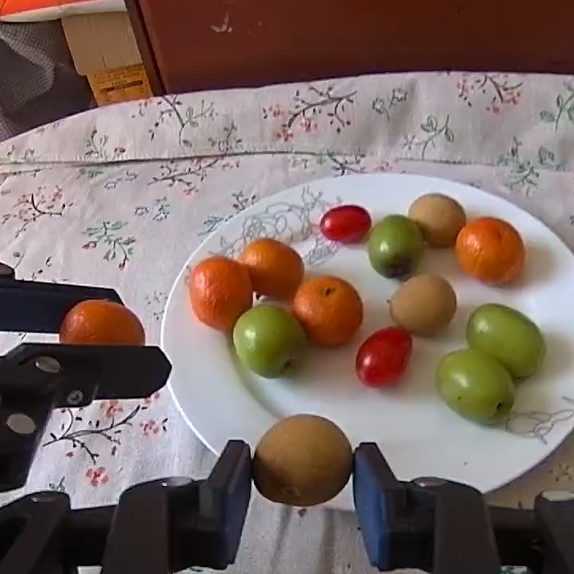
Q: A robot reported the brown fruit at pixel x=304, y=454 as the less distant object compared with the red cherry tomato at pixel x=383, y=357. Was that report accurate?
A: yes
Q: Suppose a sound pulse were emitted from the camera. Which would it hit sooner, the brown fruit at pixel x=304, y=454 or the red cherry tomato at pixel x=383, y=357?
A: the brown fruit
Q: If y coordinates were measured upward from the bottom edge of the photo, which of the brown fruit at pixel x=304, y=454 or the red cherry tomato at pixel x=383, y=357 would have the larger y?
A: the red cherry tomato
